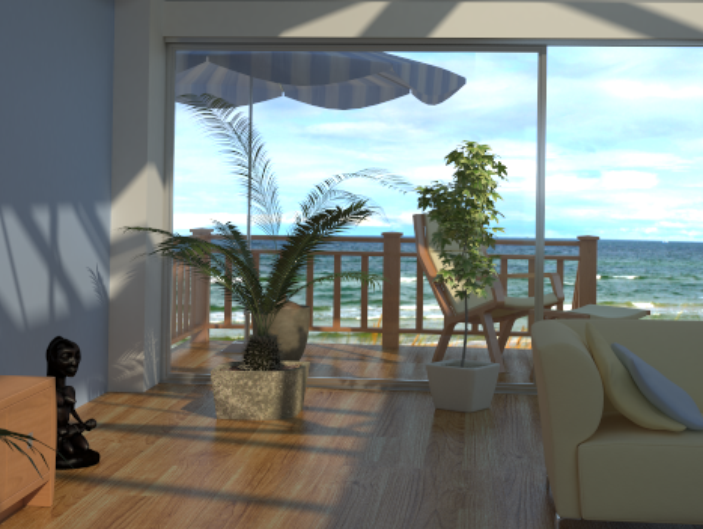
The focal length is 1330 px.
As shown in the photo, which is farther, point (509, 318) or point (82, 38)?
point (509, 318)

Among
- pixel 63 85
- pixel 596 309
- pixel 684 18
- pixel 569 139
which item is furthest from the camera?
pixel 569 139

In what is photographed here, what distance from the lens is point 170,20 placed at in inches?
299

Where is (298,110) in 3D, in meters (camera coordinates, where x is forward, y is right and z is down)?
(7.68, -0.31, -0.89)

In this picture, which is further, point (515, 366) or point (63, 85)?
point (515, 366)

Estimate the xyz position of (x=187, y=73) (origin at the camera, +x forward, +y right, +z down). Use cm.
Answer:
(774, -96, -112)

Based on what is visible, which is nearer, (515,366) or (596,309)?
(515,366)

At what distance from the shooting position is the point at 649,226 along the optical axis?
14.0 meters

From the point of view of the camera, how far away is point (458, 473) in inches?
216

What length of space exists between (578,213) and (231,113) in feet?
23.1

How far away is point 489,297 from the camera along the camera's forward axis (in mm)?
7641

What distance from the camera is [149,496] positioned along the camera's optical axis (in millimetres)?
5011

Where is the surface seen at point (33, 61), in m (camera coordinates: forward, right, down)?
(6.05, -1.45, -0.93)

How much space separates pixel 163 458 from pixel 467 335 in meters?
2.49

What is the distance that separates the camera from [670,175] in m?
13.9

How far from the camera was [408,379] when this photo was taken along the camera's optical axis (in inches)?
304

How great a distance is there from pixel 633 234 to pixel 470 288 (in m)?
7.43

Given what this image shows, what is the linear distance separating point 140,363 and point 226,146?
1.34 m

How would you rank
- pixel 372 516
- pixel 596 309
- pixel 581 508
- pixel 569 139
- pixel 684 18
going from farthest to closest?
pixel 569 139 > pixel 596 309 > pixel 684 18 > pixel 372 516 > pixel 581 508

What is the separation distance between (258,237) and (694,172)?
740 centimetres

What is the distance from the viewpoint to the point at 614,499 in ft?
14.6

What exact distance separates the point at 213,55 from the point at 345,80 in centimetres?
79

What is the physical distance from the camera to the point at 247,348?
6.76 m
